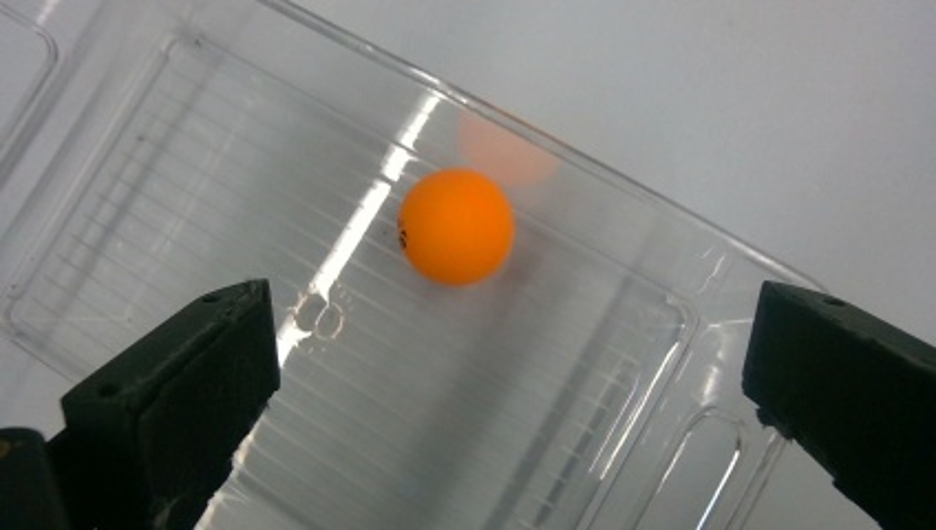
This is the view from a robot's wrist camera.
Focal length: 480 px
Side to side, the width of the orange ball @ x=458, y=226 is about 4.0 cm.
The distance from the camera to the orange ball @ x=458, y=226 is 15.4 cm.
